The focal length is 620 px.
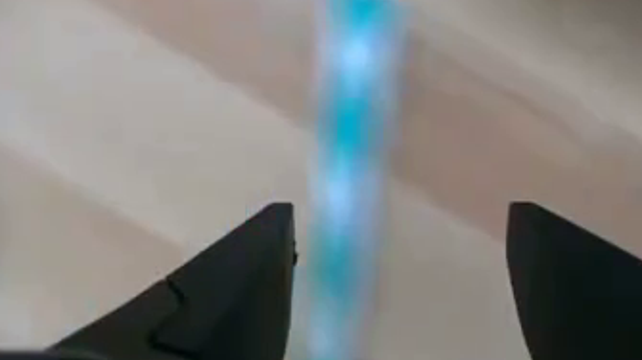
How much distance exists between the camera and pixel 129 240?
0.167m

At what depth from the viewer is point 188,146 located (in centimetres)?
16.5

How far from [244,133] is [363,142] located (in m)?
0.031

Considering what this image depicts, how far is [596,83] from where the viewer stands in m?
0.158

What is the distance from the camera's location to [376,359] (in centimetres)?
16.5

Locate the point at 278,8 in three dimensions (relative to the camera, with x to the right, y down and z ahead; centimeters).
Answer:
(-1.1, -4.5, 16.2)

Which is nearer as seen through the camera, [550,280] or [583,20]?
[550,280]

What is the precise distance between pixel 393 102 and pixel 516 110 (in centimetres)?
3.2

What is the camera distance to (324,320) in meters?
0.165

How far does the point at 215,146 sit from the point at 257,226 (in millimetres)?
73

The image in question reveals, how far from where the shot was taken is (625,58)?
0.515ft

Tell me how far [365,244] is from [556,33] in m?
0.074

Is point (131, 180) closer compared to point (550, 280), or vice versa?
point (550, 280)

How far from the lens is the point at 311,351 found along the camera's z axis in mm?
165

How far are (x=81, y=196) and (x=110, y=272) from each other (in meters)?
0.021

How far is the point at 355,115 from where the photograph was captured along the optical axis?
6.32 inches

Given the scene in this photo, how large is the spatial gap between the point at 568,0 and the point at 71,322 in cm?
15.5

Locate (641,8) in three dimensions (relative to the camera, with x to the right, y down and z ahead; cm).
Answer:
(8.4, -4.5, 15.6)

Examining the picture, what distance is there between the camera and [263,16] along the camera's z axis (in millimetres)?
162

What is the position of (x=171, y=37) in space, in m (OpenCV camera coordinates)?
(-0.039, -0.038, 0.164)
